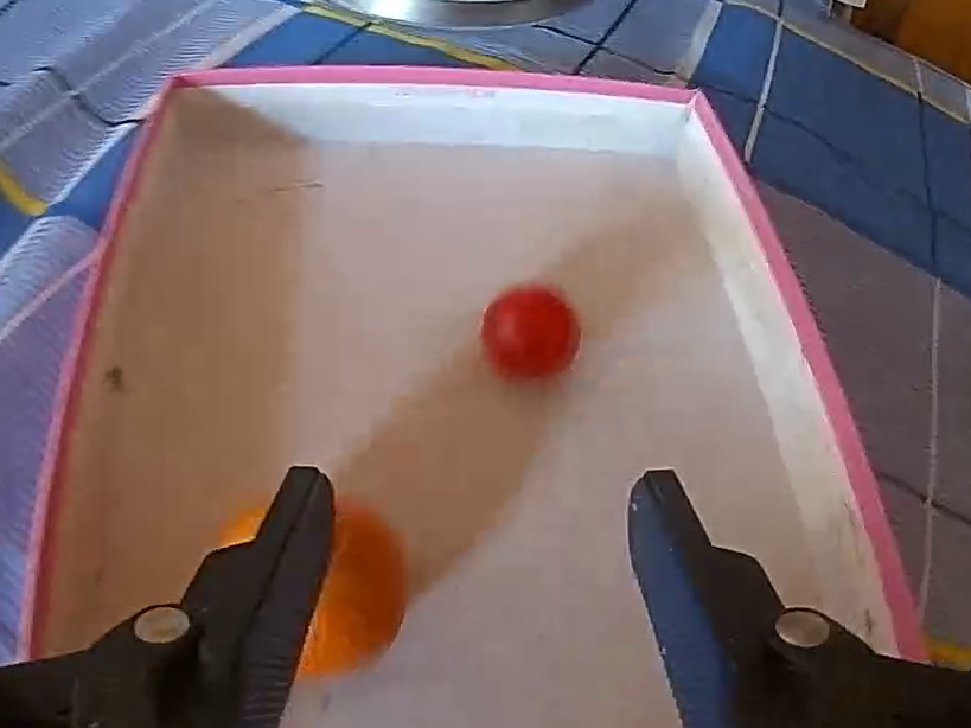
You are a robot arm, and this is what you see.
<question>right or left: where does the pink-rimmed tray located at x=793, y=298 have to go to get to the small red fruit located at x=532, y=333?</question>
<answer>left</answer>
<question>Based on the photo, is the small red fruit located at x=532, y=333 narrow enough to grip with fingers that open to 5 cm?</question>
<answer>yes</answer>
